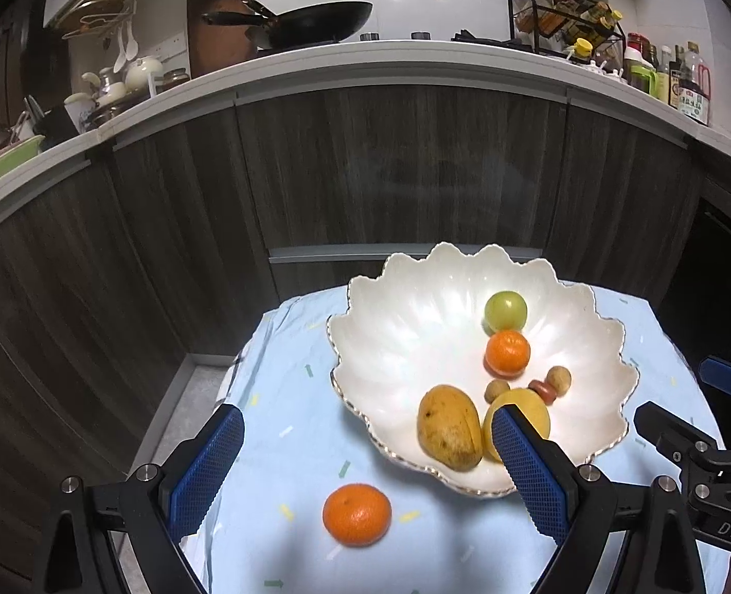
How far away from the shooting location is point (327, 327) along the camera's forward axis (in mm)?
262

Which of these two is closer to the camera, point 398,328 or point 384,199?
point 398,328

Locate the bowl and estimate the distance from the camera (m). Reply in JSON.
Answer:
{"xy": [371, 339], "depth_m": 0.304}

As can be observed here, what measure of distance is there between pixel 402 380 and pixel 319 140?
42.6 centimetres

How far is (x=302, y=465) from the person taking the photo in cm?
22.7

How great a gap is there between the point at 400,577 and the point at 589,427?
0.192 metres

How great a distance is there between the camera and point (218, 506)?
0.193 metres

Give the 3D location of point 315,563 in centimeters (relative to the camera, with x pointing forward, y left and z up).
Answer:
(16.2, 3.6, -18.6)

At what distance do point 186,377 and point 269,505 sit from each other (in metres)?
0.861

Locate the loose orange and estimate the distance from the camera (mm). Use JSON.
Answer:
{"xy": [356, 514], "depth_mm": 166}

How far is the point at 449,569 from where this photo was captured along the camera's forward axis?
0.506 ft

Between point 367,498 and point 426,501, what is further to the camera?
point 426,501

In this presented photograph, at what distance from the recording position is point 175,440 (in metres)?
0.731

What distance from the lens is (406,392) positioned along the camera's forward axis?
0.916ft

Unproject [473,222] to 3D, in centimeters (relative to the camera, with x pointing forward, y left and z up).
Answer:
(57.0, -20.5, 14.5)

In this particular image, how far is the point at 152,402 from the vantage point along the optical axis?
2.296 ft

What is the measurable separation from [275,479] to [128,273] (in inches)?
27.73

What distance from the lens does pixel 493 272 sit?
1.164ft

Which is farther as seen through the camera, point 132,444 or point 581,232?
point 132,444
